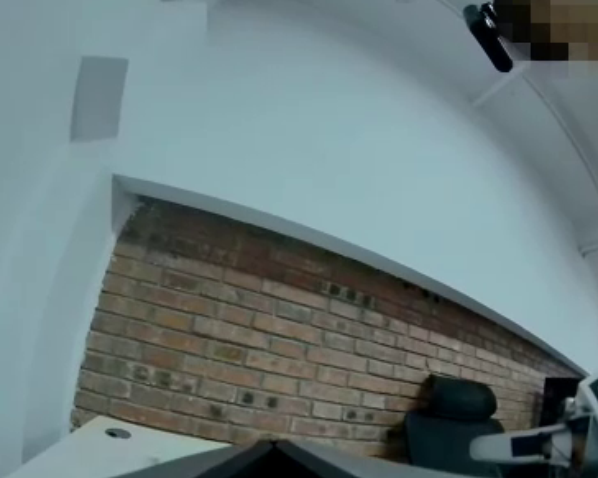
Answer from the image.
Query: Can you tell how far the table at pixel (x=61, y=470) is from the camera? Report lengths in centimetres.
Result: 16.8
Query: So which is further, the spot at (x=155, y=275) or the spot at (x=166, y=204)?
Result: spot at (x=166, y=204)
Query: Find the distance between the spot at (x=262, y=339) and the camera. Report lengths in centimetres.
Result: 68.6
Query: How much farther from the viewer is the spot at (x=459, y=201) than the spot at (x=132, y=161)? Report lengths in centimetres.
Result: 44.2
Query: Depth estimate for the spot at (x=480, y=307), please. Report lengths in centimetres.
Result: 95.4
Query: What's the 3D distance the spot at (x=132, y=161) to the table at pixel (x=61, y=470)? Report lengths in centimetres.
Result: 73.7
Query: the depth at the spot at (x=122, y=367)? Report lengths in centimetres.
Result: 51.0
